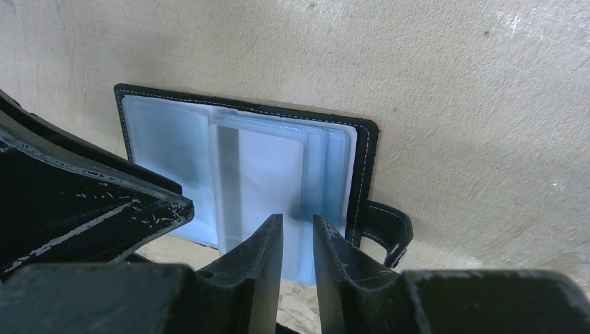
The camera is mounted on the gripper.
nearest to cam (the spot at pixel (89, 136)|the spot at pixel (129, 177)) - The spot at pixel (129, 177).
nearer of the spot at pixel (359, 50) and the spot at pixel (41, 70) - The spot at pixel (359, 50).
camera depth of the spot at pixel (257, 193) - 16.6 cm.
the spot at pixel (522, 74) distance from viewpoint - 11.0 cm.
